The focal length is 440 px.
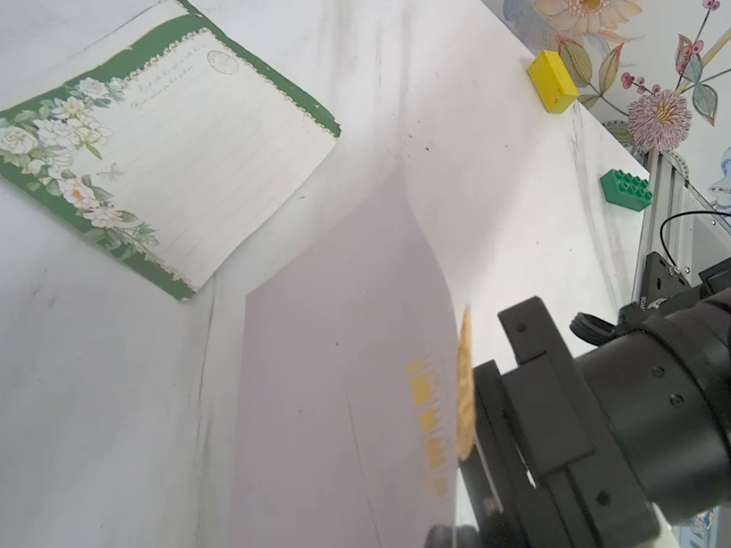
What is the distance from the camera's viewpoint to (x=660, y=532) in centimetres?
9.7

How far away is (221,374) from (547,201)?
1.121 feet

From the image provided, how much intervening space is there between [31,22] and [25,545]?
26.4 cm

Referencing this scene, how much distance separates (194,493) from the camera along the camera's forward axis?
23.0cm

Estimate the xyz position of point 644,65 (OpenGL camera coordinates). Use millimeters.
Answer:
(372, 262, -539)

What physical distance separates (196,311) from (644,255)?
46.4 centimetres

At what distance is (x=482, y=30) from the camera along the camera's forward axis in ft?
1.685

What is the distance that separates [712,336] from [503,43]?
494 mm

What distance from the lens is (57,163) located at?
0.897 feet

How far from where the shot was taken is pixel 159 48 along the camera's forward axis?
0.328 metres

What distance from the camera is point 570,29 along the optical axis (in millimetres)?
564

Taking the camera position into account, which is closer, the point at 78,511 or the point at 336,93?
the point at 78,511

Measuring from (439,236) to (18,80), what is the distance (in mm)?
261

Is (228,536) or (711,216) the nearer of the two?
(228,536)

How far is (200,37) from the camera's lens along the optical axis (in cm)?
34.4

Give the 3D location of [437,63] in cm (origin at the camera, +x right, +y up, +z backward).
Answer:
(7.7, 19.8, -45.3)

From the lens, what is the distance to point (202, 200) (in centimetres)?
29.4

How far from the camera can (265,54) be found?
0.367m

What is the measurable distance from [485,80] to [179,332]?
386 millimetres

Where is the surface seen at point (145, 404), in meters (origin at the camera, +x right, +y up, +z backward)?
(-0.104, -0.061, -0.240)

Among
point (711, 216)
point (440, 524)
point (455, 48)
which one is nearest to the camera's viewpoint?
point (440, 524)

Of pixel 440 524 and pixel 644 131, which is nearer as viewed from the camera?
pixel 440 524

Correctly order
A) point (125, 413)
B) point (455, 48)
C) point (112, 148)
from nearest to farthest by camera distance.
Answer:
point (125, 413)
point (112, 148)
point (455, 48)
